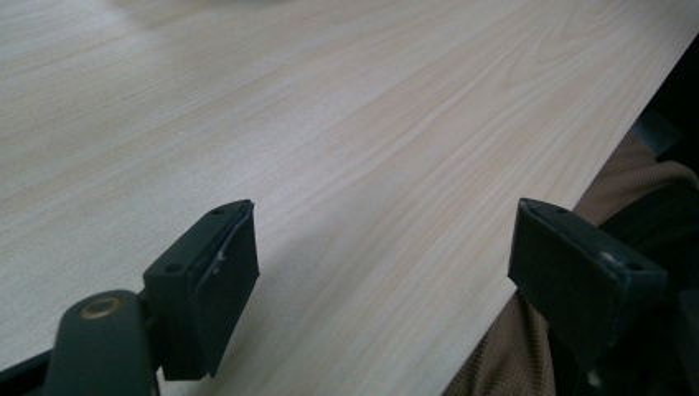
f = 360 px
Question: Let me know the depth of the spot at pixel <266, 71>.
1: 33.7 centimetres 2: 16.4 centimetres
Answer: 2

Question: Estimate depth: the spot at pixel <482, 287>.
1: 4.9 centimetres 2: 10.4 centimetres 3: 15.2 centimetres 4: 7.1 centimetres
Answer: 3

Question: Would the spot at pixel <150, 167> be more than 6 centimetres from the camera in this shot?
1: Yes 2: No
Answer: 1

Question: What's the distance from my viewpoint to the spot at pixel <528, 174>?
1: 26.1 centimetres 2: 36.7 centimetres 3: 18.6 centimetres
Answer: 3

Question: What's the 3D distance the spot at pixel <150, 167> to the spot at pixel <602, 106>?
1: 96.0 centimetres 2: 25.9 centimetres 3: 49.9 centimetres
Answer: 2

